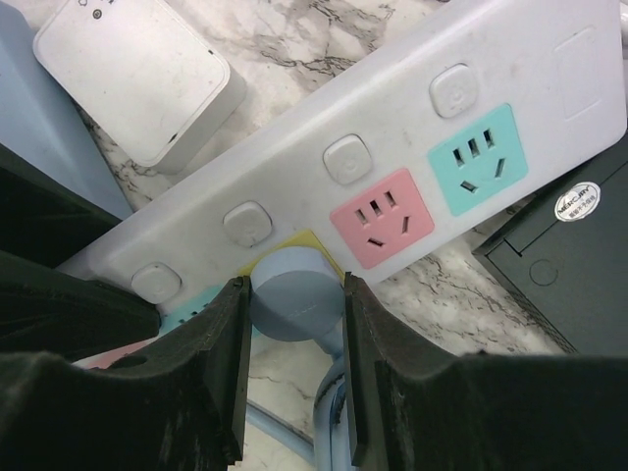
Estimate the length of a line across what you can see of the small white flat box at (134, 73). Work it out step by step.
Real size ≈ 6.9 cm
Edge pixels: (92, 117), (185, 21)
Apparent size = √((185 − 92)² + (117 − 21)²) = 134 px
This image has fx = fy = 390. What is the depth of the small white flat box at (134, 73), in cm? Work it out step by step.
Distance from the camera = focal length × real size / apparent size = 390 × 6.9 / 134 = 20.1 cm
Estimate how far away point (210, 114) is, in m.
0.194
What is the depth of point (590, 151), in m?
0.144
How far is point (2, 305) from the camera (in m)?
0.107
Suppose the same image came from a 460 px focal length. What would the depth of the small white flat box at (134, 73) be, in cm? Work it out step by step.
Distance from the camera = focal length × real size / apparent size = 460 × 6.9 / 134 = 23.7 cm
